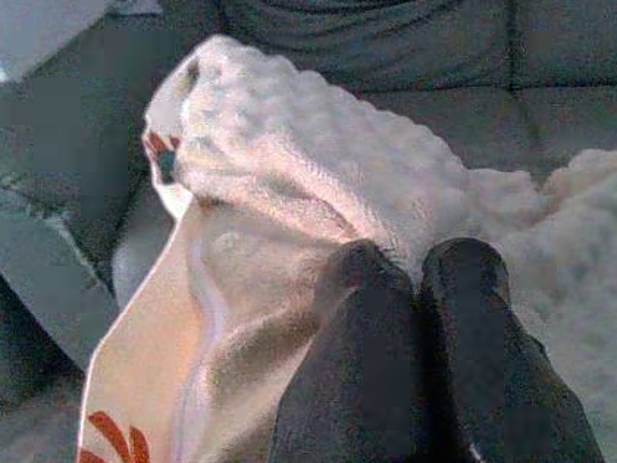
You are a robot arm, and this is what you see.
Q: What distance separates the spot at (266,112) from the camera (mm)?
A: 156 mm.
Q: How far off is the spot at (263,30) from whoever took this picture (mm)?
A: 1085 mm.
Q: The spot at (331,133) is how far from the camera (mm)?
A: 145 mm.
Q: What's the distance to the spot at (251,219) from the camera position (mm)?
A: 136 mm.
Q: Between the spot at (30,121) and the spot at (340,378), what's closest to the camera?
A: The spot at (340,378).
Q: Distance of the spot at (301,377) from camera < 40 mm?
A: No.
